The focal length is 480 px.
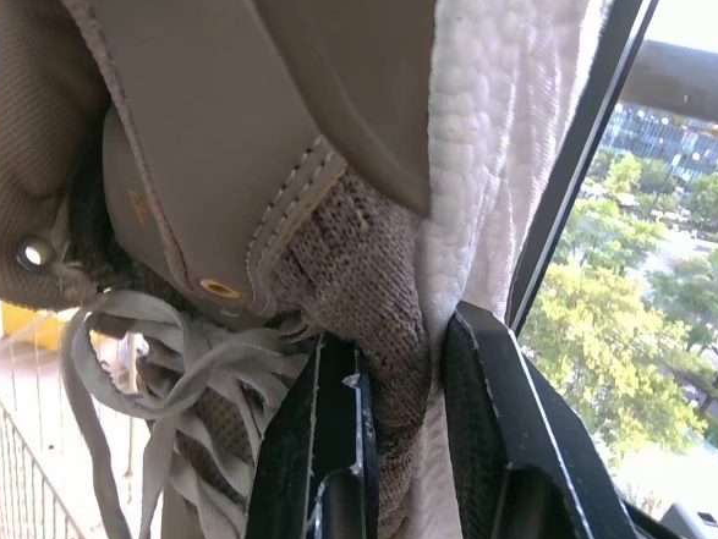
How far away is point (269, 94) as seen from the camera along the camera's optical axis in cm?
6.4

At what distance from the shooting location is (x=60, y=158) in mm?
89

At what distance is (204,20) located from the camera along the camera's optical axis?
6.2 centimetres

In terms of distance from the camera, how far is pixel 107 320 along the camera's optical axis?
0.114 meters

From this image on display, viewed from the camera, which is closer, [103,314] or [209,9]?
[209,9]

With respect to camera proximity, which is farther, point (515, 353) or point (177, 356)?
point (177, 356)

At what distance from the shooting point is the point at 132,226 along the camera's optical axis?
96 mm

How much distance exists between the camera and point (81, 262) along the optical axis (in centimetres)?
10.4

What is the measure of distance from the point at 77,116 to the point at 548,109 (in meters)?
0.088

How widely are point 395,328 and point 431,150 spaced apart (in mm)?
27

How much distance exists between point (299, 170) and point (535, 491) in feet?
0.172

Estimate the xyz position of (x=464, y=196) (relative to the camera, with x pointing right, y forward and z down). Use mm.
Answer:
(16, 74, -11)

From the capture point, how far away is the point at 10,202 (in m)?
0.089

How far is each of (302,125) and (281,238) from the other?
1.7 centimetres

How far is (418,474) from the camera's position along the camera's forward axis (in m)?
0.100

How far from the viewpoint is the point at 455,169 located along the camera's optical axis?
0.073 meters

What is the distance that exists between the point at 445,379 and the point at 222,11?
0.065 metres

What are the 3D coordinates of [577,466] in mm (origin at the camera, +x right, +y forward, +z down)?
(28, 60, 25)

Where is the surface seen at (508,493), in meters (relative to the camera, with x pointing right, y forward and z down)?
(0.019, 0.061, 0.029)

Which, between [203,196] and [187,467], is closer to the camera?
[203,196]
